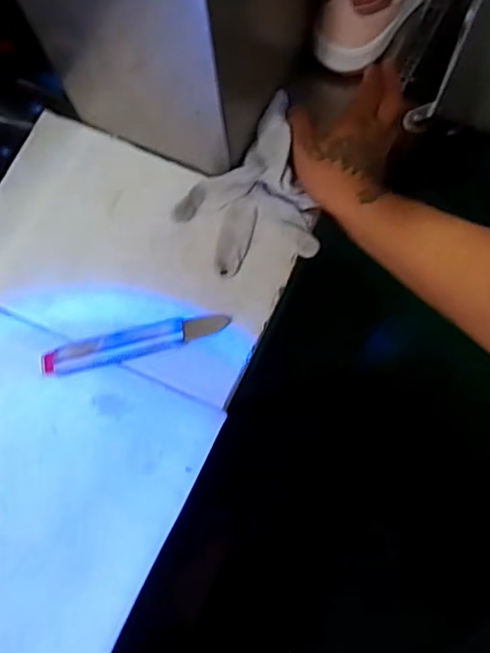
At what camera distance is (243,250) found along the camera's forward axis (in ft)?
1.697

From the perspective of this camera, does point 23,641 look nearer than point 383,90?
Yes

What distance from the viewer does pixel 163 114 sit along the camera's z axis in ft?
1.583

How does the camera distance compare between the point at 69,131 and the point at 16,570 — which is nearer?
the point at 16,570

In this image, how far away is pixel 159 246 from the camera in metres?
0.531

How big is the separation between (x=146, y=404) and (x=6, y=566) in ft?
0.574

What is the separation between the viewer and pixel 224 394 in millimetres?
491

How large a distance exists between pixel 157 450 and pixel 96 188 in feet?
0.835

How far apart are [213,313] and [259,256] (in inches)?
2.70

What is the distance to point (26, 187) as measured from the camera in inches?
21.10

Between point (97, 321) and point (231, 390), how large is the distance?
13.8cm

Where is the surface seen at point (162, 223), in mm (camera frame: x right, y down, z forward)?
(-79, -99, 536)

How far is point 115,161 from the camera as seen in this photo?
54.9 centimetres

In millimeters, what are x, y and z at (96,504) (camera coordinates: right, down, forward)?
(-126, 151, 477)

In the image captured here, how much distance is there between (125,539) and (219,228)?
0.287 metres

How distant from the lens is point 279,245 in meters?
0.518

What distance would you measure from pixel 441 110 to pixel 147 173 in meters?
0.926

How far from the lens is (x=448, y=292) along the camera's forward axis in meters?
0.444

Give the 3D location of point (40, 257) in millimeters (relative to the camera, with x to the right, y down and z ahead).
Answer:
(-191, -64, 525)

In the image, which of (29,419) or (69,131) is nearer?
(29,419)

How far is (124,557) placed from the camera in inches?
18.29
